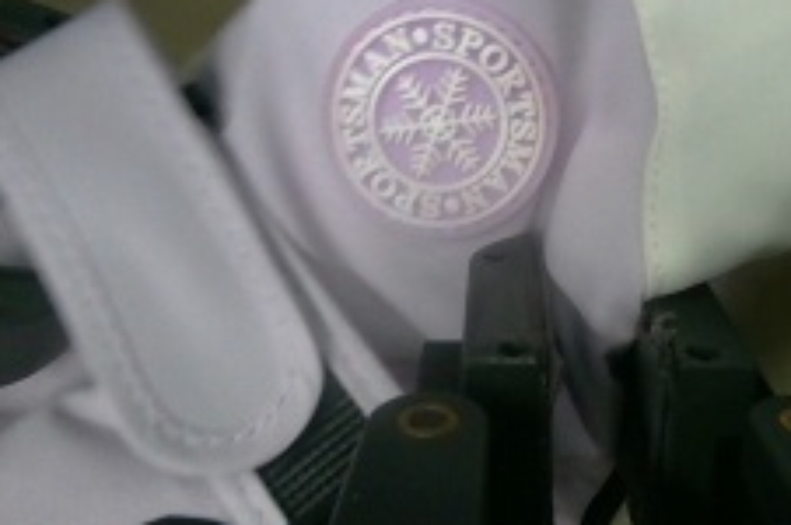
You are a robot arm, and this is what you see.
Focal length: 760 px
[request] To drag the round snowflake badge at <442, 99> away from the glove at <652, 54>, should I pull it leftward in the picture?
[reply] yes
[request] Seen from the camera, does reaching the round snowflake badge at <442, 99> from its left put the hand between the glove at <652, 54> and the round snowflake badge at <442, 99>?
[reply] no
